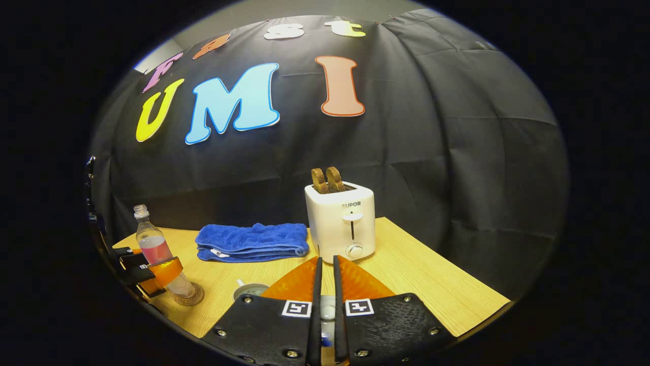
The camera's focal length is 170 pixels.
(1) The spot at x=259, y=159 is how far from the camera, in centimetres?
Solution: 45.3 cm.
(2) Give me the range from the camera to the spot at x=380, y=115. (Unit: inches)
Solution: 20.2 in.
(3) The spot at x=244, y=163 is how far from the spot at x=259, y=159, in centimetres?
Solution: 5.1 cm.
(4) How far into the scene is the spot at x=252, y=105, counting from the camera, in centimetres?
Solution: 41.3 cm.
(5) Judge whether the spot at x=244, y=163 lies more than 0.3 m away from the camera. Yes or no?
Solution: Yes.
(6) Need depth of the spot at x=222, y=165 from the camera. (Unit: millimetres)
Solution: 429 mm.
